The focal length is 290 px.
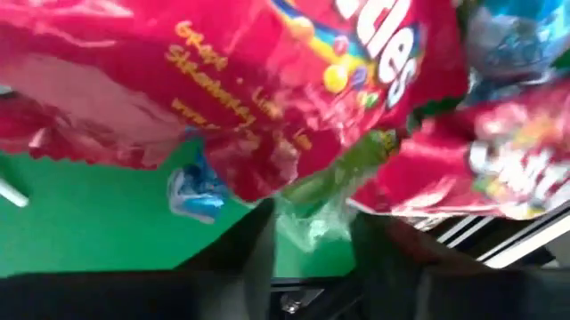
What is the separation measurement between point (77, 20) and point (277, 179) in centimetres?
4.8

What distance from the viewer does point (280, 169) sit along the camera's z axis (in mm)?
70

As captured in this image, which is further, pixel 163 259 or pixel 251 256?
pixel 163 259

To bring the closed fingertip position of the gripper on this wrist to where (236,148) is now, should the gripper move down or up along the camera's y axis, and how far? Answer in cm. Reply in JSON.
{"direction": "up", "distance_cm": 2.2}

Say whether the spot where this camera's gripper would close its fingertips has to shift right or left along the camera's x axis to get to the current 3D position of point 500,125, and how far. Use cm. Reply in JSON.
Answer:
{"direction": "right", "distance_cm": 3.7}

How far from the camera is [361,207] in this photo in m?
0.08

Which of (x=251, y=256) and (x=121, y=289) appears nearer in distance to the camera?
(x=121, y=289)

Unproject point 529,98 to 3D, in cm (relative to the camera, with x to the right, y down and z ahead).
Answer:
(5.3, -1.4, 6.3)

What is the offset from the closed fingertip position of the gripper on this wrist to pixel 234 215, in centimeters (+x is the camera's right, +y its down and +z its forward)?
(-3.3, 0.4, 0.7)

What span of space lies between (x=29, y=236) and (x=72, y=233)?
0.01 meters

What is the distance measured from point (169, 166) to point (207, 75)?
0.158 ft

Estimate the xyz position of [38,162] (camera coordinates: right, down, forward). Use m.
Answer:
(-0.070, 0.000, 0.080)

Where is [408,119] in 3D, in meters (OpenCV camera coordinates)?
(0.031, -0.011, 0.076)

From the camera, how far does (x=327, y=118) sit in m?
0.06

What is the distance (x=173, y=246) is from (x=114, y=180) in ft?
0.15

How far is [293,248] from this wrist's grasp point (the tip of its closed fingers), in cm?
4.4

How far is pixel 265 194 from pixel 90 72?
0.04 m

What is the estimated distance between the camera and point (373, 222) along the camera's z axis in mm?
83

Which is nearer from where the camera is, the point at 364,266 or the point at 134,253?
the point at 364,266

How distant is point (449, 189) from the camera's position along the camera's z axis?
6.9 cm

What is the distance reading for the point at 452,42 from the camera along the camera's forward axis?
63 mm

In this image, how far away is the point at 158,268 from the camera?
0.13 m

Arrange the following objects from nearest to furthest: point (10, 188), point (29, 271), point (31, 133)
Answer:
1. point (31, 133)
2. point (10, 188)
3. point (29, 271)

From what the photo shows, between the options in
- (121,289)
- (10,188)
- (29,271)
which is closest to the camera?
(121,289)

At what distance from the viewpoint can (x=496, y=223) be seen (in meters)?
0.16

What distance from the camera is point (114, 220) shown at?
105 millimetres
